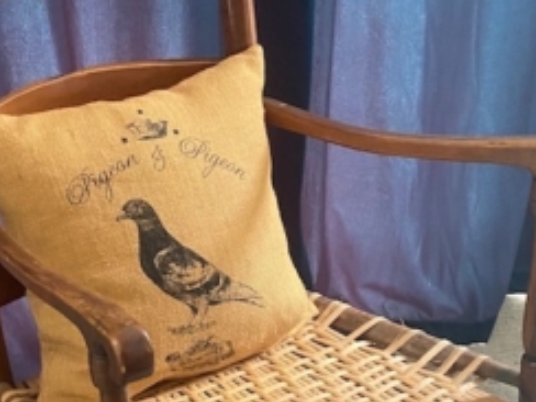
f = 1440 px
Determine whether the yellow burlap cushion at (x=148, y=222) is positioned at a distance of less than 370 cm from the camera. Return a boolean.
True
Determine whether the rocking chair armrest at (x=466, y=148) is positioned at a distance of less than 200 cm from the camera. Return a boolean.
True
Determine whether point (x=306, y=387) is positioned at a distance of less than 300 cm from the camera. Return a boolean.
True
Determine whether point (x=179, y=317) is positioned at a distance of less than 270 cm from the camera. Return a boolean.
True
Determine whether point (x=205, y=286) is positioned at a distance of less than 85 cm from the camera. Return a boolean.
False
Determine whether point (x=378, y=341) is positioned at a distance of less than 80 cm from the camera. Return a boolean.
False
